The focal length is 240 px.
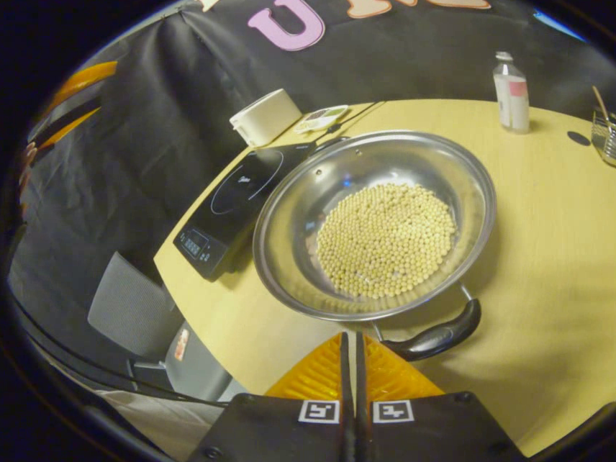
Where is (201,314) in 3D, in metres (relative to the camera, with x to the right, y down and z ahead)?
(-0.193, 0.158, 0.352)

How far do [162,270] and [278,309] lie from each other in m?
0.459

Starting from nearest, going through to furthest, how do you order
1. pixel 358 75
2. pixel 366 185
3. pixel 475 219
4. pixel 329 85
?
pixel 475 219, pixel 366 185, pixel 358 75, pixel 329 85

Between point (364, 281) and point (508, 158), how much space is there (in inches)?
12.49

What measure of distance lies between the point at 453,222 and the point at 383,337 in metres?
0.172

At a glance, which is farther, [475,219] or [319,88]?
[319,88]

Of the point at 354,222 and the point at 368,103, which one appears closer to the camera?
the point at 354,222

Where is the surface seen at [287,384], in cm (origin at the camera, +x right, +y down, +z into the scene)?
(-1.3, 7.9, 8.4)

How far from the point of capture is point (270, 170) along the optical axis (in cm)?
42.9

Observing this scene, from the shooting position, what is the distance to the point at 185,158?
2.819ft

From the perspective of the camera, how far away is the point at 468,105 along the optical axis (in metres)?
0.382

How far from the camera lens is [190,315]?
36.5 cm

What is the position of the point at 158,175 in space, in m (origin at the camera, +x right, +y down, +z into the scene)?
(-0.639, -0.264, 0.798)

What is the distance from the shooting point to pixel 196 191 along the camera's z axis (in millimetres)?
907

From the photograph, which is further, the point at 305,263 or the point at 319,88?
the point at 319,88

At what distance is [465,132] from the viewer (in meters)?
0.327

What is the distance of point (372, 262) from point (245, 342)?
8.27 inches

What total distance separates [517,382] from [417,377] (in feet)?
0.489

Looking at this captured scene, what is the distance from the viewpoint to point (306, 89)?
0.635 meters

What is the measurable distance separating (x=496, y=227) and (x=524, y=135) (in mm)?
270

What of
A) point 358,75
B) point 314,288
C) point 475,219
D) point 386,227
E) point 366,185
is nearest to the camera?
point 475,219

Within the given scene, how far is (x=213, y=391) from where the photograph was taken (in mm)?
573

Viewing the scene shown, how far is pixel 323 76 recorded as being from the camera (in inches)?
22.28
